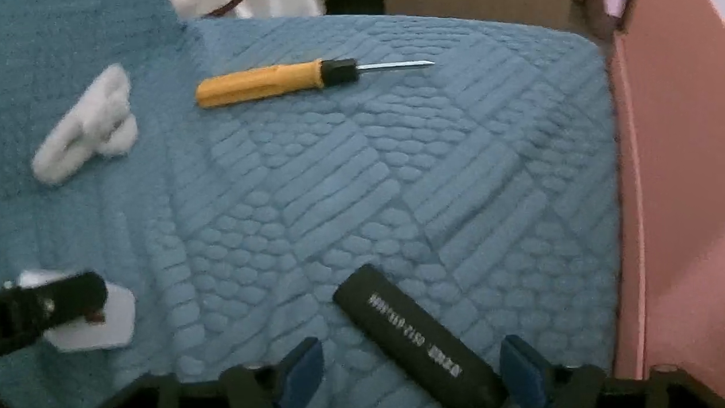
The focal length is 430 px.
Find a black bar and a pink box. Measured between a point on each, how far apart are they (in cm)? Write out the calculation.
Black bar: pixel (418, 352), depth ≈ 16.9 cm
Pink box: pixel (709, 211), depth ≈ 10.8 cm
Difference across the image ≈ 10.2 cm
Depth difference = 16.9 - 10.8 = 6.1 cm
Total distance = sqrt(difference across the image^2 + depth difference^2) = sqrt(10.2^2 + 6.1^2) = 11.9 cm
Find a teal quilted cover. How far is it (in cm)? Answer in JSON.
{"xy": [405, 177], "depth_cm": 22.7}
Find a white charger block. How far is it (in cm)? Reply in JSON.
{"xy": [109, 321], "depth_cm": 16.7}
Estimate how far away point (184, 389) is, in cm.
7.9
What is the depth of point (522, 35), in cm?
27.8
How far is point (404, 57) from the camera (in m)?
0.273
